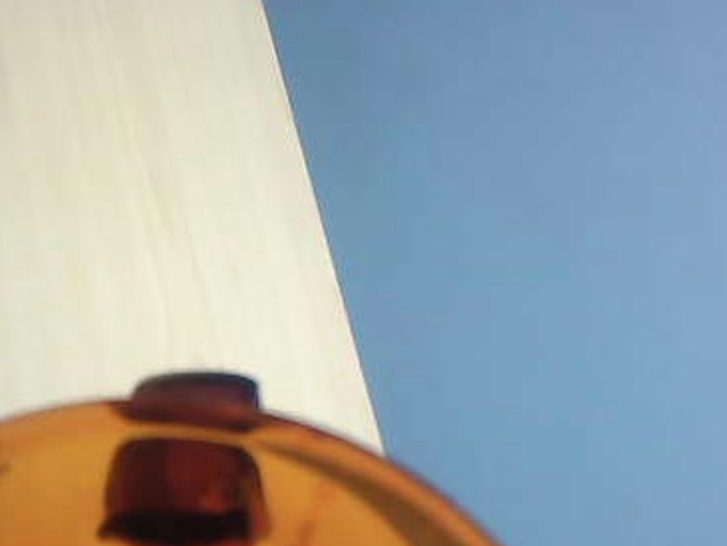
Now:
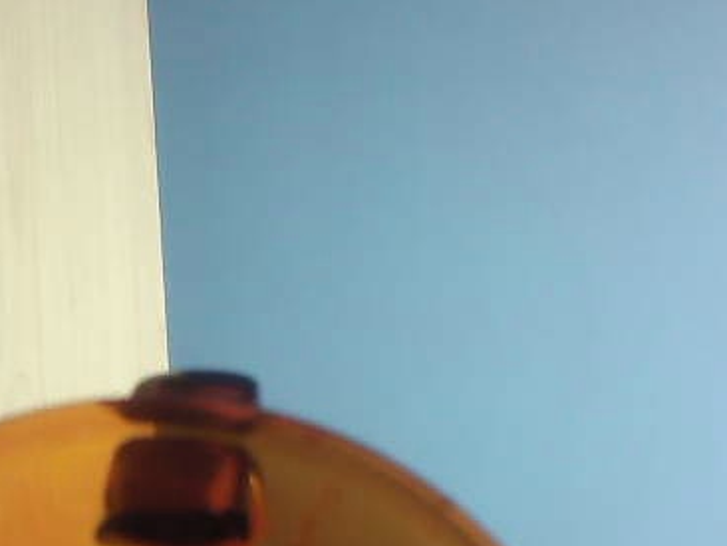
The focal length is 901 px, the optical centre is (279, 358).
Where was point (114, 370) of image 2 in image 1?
[292, 344]
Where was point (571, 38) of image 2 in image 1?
out of view
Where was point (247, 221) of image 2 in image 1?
[398, 167]
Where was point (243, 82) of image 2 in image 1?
[365, 28]
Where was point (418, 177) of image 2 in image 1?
[572, 69]
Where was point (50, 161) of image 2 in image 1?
[186, 150]
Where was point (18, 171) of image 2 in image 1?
[156, 165]
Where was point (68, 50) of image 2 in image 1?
[184, 41]
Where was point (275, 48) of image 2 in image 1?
out of view
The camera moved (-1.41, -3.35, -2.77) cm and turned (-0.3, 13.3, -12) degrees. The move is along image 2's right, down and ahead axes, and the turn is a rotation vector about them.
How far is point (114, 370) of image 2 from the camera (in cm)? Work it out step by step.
Same point in image 1: (292, 344)
Lens distortion: small
Corrected for the turn = (292, 344) rotated by (0.3, -13.3, 12) degrees = (84, 320)
Disparity in y = 320 - 370 = -50 px
Pixels from centre = 320 - 358 = -38 px
Depth = (focal length * move down - pixels from centre * move ahead) / disparity = (901 * (-3.35) - (-38) * (-2.77)) / (-50) = (-3018.35 - 105.26) / (-50) = -3123.61 / (-50) = 62.5 cm
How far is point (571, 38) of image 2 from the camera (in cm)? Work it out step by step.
Same point in image 1: out of view, so can't triangulate
Estimated depth ~ 64.0 cm
